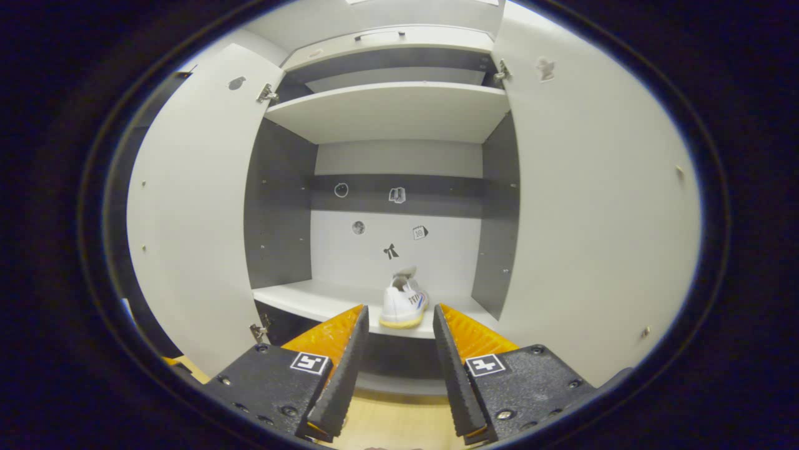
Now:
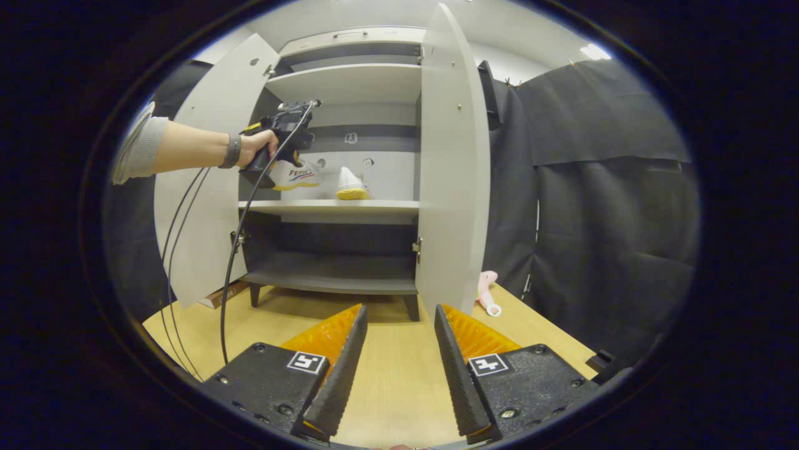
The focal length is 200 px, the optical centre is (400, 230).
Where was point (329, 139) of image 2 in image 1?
[367, 194]
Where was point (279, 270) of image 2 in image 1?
hidden
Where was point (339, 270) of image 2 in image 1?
[380, 375]
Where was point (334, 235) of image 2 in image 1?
hidden
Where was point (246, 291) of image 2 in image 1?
hidden
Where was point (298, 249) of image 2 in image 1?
hidden
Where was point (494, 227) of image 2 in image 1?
hidden
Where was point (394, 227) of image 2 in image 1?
hidden
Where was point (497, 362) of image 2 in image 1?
on the gripper
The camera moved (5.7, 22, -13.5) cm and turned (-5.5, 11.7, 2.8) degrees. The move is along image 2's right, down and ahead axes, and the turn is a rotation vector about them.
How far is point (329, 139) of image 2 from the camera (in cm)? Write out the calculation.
Same point in image 1: (367, 194)
Lens distortion: too large to triangulate
Estimated depth ≈ 62.8 cm
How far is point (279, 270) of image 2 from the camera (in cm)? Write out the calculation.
Same point in image 1: hidden, so can't triangulate
Estimated depth ≈ 45.2 cm
